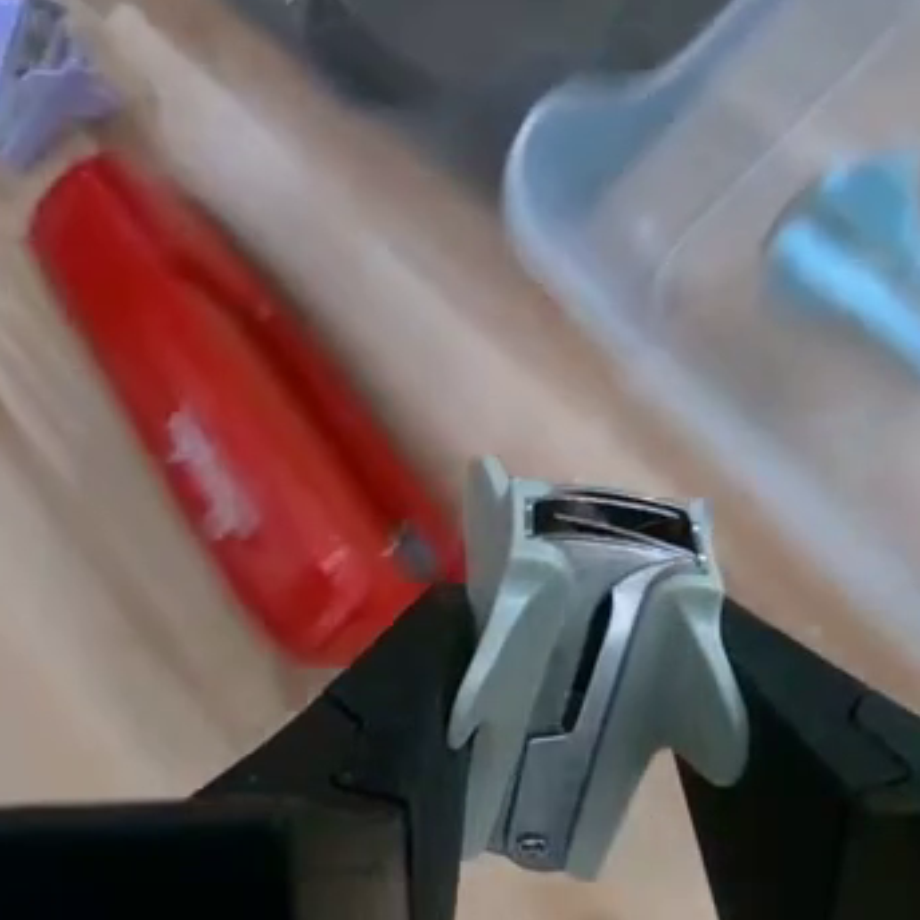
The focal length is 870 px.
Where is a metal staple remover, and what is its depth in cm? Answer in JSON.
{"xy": [600, 683], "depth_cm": 9.3}
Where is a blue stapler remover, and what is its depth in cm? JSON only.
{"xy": [867, 263], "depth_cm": 19.0}
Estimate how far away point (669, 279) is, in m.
0.226
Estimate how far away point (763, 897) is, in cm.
7.3
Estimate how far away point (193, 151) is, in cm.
28.4
